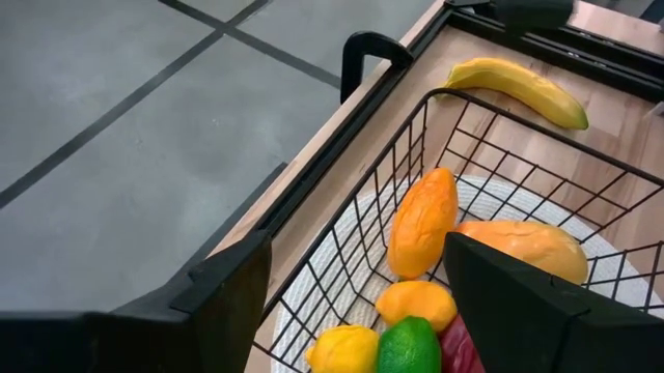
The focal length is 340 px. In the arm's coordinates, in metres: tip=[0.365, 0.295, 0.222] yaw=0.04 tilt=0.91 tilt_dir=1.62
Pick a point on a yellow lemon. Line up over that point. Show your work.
Yellow lemon: at (342, 352)
Where the gripper would land: (352, 336)
Error right in the image ~ -0.007 m
Error up in the image ~ -0.012 m
Image right, in the arm's axes = (cos(yaw), sin(yaw)) = (cos(0.04), sin(0.04)) = (0.999, 0.040)
Image up, in the arm's axes = (-sin(yaw), cos(yaw)) = (-0.040, 0.999)
Move = error right * image right + error up * image up = -0.007 * (0.999, 0.040) + (-0.012) * (-0.040, 0.999) = (-0.007, -0.012) m
Goal = tip + move = (0.365, 0.295) + (-0.007, -0.012) = (0.358, 0.283) m
Length of the move = sqrt((-0.007)**2 + (-0.012)**2) = 0.014 m
Lined up before the move (within 0.02 m)? 0.014 < 0.02, so yes
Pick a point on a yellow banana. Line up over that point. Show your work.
Yellow banana: at (494, 74)
Where the gripper would land: (352, 336)
Error right in the image ~ 0.197 m
Error up in the image ~ 0.317 m
Image right, in the arm's axes = (cos(yaw), sin(yaw)) = (cos(0.04), sin(0.04)) = (0.999, 0.040)
Image up, in the arm's axes = (-sin(yaw), cos(yaw)) = (-0.040, 0.999)
Move = error right * image right + error up * image up = 0.197 * (0.999, 0.040) + 0.317 * (-0.040, 0.999) = (0.184, 0.325) m
Goal = tip + move = (0.365, 0.295) + (0.184, 0.325) = (0.549, 0.620) m
Length of the move = sqrt(0.184**2 + 0.325**2) = 0.373 m
Lined up before the move (within 0.02 m)? 0.373 >= 0.02, so no
